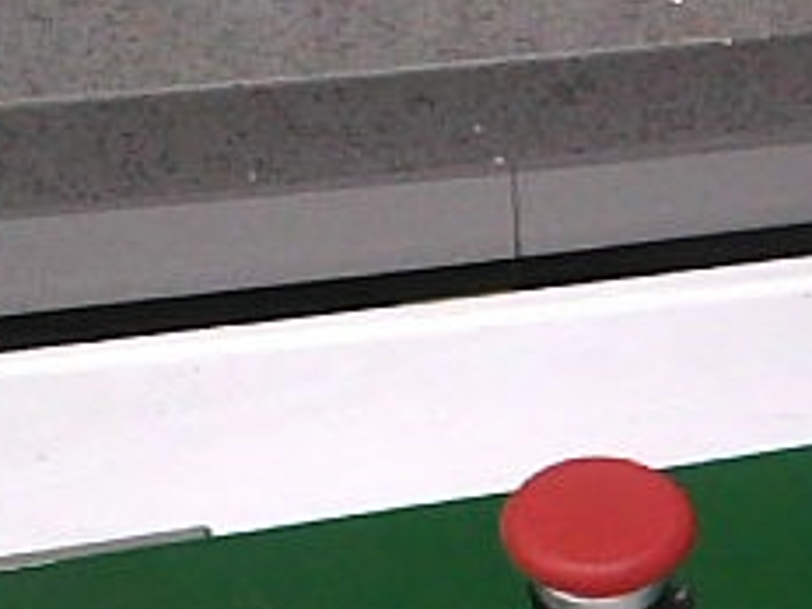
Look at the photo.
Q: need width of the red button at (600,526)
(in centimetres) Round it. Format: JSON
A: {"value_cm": 4}
